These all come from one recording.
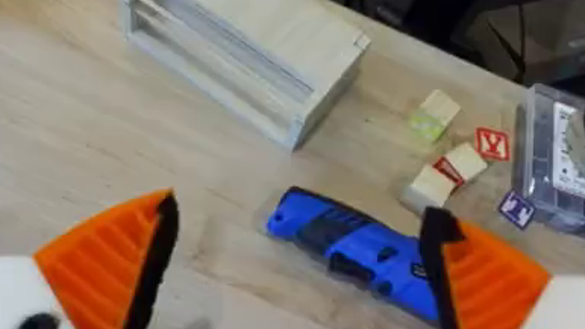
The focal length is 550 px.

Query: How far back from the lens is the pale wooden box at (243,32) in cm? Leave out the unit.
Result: 45.7
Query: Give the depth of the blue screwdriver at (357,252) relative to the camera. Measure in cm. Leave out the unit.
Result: 40.4
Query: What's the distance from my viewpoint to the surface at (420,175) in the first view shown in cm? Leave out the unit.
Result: 45.6
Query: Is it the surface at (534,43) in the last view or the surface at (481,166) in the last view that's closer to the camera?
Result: surface at (481,166) in the last view
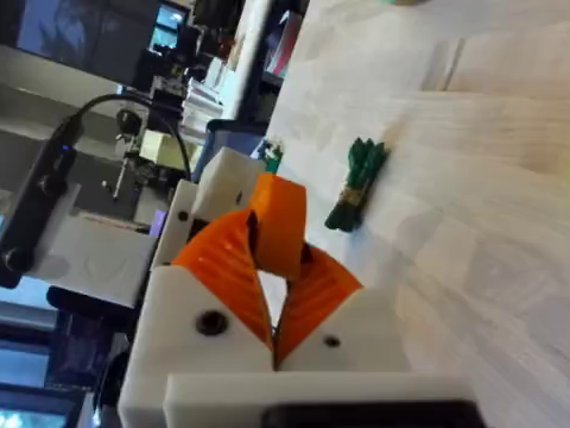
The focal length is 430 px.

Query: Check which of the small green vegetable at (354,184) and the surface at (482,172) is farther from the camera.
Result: small green vegetable at (354,184)
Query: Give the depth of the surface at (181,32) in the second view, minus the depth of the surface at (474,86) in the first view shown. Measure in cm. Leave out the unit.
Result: 602.7
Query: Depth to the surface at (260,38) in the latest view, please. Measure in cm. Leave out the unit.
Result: 216.4
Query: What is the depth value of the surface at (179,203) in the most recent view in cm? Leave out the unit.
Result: 32.2
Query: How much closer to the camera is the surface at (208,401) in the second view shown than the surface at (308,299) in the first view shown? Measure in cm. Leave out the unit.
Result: 31.4
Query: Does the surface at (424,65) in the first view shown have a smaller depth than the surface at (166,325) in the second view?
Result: Nope.
